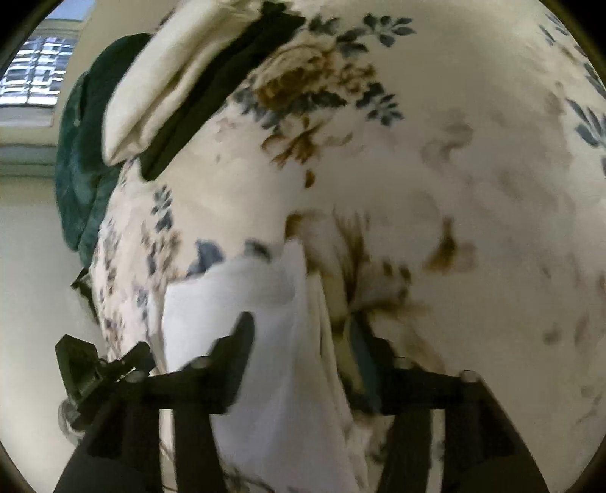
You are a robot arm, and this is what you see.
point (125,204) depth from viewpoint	14.5 in.
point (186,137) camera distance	9.6 in.
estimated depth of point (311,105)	6.0 in.
